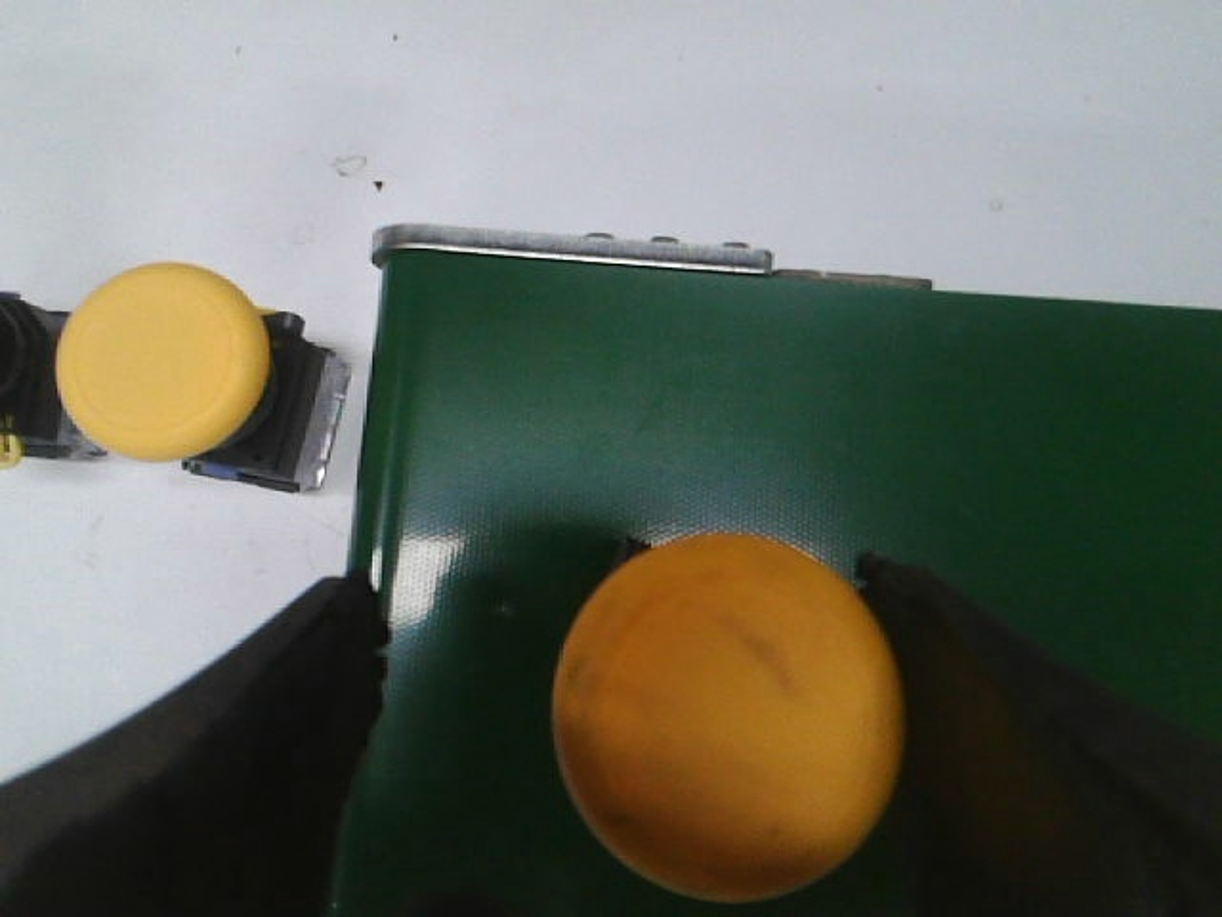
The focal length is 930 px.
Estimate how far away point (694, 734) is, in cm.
10.4
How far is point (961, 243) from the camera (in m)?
0.263
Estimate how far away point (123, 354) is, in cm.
17.6
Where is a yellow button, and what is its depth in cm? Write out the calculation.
Pixel: (163, 362)
Opposite edges: (58, 362), (270, 362)
Size in pixels = 270 − 58 = 212 px
True size ≈ 3.9 cm
Distance from the camera = focal length × true size / size in pixels = 930 × 3.9 / 212 = 17.1 cm
